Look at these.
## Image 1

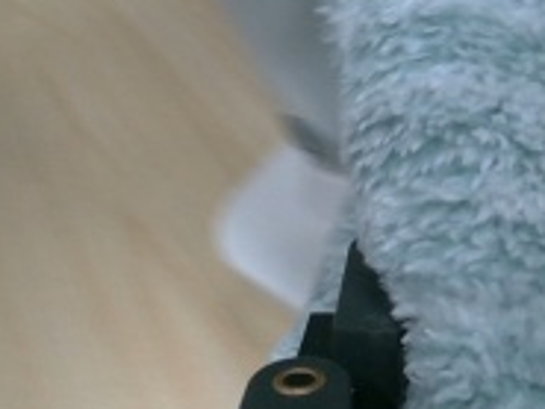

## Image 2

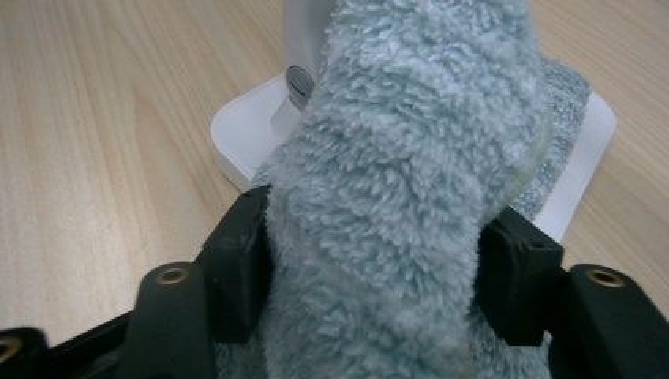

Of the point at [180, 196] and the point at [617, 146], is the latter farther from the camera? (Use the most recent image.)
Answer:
yes
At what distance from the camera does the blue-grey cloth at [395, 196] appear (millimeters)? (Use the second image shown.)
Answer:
57
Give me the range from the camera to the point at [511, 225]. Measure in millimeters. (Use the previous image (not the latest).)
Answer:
71
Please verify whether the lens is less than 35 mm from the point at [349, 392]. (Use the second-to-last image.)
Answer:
no
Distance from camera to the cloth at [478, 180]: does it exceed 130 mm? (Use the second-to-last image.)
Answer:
no
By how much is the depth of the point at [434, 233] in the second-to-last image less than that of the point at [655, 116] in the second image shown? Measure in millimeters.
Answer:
130
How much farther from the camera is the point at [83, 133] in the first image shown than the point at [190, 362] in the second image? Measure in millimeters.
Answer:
180
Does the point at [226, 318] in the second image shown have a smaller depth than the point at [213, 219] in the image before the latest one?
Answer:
yes
